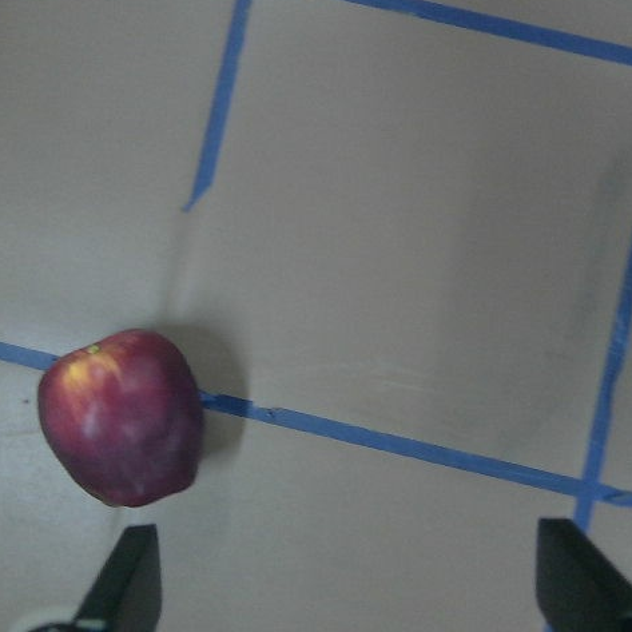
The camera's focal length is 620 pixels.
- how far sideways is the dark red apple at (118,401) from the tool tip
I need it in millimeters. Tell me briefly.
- 95 millimeters left, roughly.
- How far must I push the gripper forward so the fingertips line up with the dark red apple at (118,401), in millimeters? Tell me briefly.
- 124 millimeters or so.
